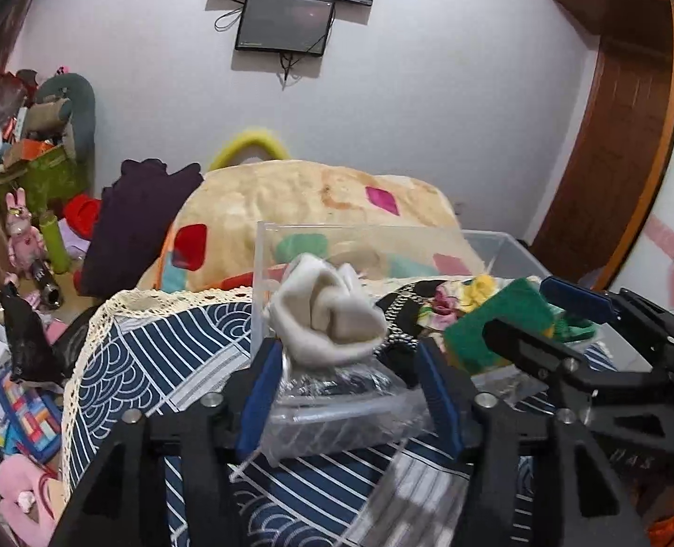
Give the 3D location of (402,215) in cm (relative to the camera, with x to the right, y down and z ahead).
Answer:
(15.7, -14.0, 68.0)

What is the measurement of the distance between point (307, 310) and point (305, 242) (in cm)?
10.4

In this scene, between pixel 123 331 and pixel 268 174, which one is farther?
pixel 268 174

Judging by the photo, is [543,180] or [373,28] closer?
[373,28]

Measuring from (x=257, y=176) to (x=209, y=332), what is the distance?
1.615 ft

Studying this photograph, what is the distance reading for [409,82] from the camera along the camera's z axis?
1187 millimetres

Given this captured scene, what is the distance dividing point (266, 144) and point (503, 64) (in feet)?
4.682

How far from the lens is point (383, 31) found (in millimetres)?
997

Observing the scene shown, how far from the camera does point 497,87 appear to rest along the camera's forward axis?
1.233 meters

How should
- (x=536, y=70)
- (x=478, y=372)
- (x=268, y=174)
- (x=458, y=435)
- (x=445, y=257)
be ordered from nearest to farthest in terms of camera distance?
(x=458, y=435)
(x=478, y=372)
(x=445, y=257)
(x=268, y=174)
(x=536, y=70)

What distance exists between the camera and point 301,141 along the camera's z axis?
1307mm

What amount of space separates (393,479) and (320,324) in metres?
0.109

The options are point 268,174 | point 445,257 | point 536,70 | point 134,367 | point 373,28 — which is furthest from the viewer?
point 536,70

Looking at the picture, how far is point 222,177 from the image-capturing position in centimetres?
62.5

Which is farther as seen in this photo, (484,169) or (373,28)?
(484,169)

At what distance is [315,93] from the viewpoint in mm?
1164

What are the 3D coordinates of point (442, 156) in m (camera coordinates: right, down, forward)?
(0.605, -0.678, 1.490)

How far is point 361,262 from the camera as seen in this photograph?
0.258m

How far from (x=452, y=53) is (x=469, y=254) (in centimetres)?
146.0

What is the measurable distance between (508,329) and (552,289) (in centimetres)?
7.2

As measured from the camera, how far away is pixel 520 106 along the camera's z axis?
1.321 meters

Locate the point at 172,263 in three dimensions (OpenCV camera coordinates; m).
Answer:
(-0.300, -0.017, 0.467)

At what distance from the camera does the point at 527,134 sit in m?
1.454
